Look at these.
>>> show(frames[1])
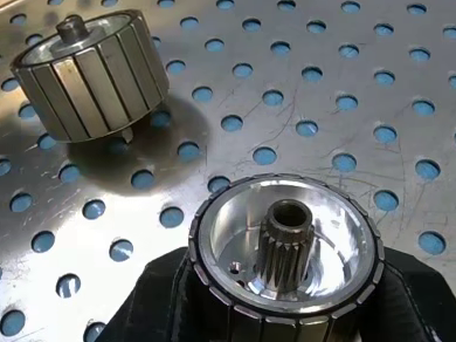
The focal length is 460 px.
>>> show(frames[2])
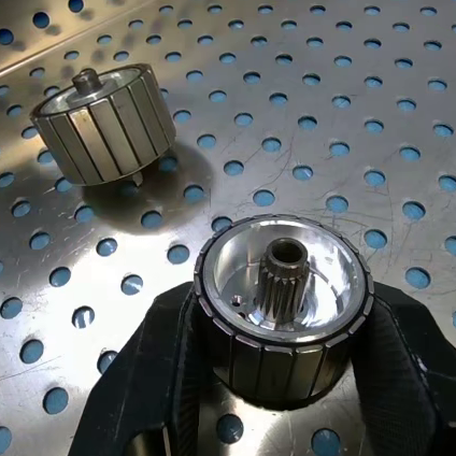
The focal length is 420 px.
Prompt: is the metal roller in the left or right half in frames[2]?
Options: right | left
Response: left

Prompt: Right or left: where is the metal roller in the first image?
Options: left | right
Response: left

